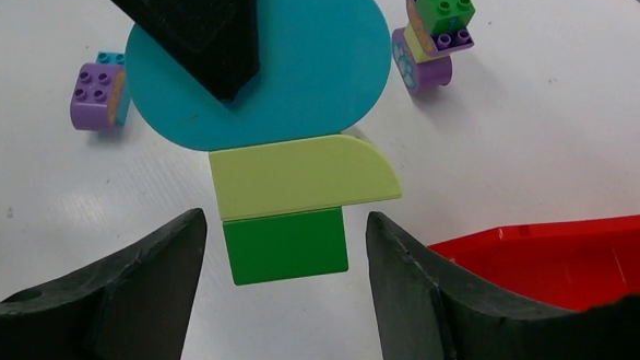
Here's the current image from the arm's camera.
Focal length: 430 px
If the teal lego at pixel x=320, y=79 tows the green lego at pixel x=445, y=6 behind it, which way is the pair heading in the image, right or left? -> left
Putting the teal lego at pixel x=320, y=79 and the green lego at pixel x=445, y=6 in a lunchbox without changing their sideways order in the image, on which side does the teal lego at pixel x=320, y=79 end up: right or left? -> left
